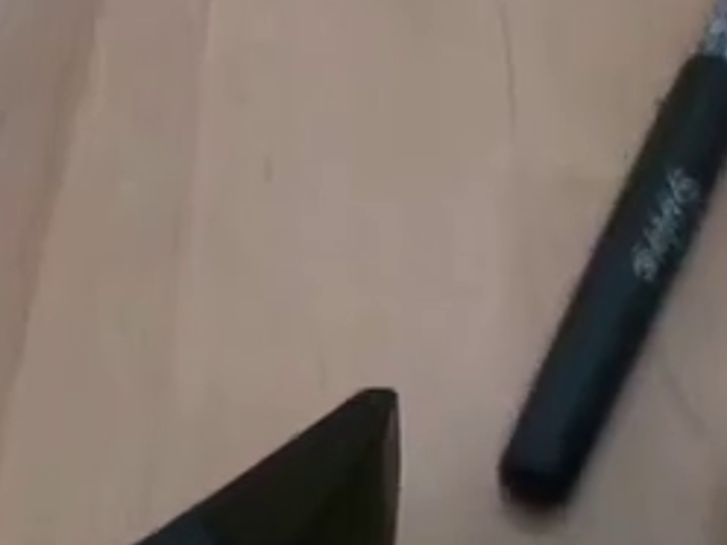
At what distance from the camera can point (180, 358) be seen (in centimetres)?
13.5

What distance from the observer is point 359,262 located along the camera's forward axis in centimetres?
13.9

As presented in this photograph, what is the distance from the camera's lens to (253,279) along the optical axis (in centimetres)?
14.0

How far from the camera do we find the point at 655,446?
11.9cm

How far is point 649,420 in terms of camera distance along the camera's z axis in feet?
0.396

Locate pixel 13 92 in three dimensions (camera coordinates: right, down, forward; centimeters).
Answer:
(-5.6, -2.9, 16.3)

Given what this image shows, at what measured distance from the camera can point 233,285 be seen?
140 millimetres

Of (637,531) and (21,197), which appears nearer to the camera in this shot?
(637,531)

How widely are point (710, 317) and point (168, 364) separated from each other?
0.075m

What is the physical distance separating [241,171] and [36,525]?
5.7 cm

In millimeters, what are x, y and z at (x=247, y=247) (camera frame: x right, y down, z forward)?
(-16, -4, 143)

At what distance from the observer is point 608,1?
157mm

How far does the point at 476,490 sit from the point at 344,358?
0.085 ft

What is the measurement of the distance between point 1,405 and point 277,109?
0.194 ft

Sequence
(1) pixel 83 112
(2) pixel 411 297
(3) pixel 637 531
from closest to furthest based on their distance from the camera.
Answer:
(3) pixel 637 531, (2) pixel 411 297, (1) pixel 83 112

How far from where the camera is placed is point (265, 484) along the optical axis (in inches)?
3.22

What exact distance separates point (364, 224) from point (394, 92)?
0.025m

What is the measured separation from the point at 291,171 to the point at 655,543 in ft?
0.249

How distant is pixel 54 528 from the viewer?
0.414 feet

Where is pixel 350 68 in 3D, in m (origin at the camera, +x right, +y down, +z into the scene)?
(-0.002, -0.033, 0.157)

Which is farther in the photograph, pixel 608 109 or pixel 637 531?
pixel 608 109

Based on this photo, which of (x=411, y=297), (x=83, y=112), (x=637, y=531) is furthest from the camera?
(x=83, y=112)

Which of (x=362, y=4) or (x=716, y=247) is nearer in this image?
(x=716, y=247)
